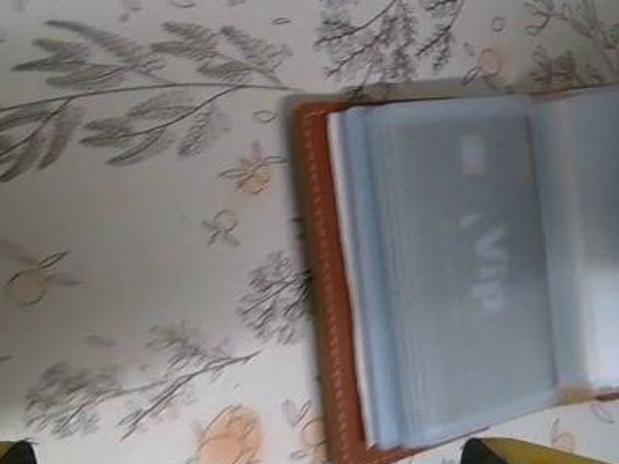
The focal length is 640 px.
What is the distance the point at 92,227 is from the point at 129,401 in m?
0.043

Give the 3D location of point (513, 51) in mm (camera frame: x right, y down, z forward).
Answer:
(68, -61, 221)

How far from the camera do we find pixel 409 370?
0.178 m

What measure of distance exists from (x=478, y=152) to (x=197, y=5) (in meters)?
0.090

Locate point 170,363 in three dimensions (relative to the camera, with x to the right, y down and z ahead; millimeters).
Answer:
(-35, 33, 156)

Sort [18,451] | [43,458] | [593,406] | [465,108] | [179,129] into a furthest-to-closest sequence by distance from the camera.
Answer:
[593,406] → [465,108] → [179,129] → [43,458] → [18,451]

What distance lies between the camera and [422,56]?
7.91 inches

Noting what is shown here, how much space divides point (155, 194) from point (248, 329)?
43mm

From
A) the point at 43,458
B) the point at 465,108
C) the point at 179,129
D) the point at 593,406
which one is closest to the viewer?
the point at 43,458

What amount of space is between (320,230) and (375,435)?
0.058 metres

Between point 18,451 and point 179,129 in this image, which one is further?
point 179,129

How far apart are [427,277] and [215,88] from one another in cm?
7.8

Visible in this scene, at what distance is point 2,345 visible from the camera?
0.135 meters

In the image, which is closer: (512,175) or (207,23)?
(207,23)

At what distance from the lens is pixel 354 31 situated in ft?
0.616

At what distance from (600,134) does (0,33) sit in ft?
0.573

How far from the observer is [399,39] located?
197mm

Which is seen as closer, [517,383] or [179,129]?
[179,129]

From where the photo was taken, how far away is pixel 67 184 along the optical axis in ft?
0.472

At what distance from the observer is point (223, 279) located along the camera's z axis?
0.538ft

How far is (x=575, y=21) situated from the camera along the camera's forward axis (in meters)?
0.238

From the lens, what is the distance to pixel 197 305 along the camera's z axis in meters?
0.160

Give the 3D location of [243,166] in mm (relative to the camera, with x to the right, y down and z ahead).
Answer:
(-18, -17, 168)
